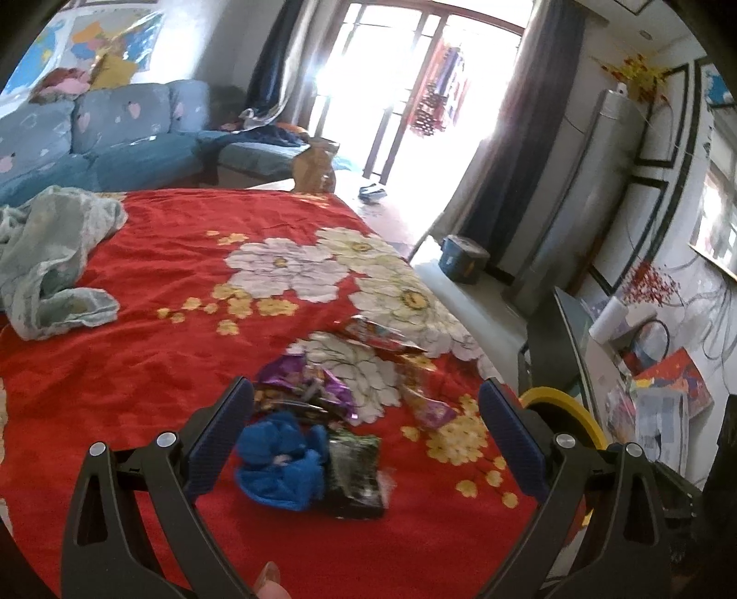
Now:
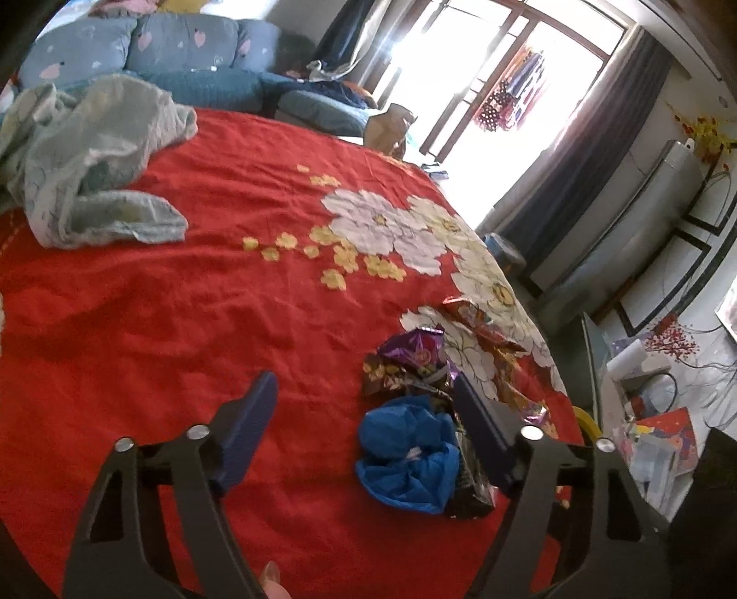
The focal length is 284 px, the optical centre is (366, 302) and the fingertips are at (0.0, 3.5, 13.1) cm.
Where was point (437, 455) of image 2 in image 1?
[299, 460]
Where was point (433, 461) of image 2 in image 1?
[294, 466]
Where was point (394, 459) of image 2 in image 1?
[262, 465]
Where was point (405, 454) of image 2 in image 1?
[271, 461]
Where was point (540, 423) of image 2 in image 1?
[441, 421]
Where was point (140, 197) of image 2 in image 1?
[83, 292]
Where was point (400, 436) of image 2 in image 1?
[262, 446]
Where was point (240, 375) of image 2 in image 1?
[155, 411]
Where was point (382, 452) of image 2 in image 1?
[250, 460]
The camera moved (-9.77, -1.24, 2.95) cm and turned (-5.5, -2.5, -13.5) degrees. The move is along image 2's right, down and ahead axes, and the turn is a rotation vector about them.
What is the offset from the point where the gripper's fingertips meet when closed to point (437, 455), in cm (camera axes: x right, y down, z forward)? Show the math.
In image 1: (299, 460)
Lens distortion: too large to triangulate
Estimated depth ≈ 14.0 cm
Right of the camera ≈ 4.0 cm
Down from the camera ≈ 8.6 cm
From the fingertips = (right, down, depth) − fingertips = (4.0, 8.6, 14.0) − (0.0, 3.5, 13.1) = (4.0, 5.1, 0.9) cm
Between the fingers? no
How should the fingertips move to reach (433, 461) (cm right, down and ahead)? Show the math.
In image 1: (294, 466)
Lens distortion: too large to triangulate
Estimated depth ≈ 13.6 cm
Right of the camera ≈ 3.7 cm
Down from the camera ≈ 8.8 cm
From the fingertips = (right, down, depth) − fingertips = (3.7, 8.8, 13.6) − (0.0, 3.5, 13.1) = (3.7, 5.3, 0.5) cm
Between the fingers? no
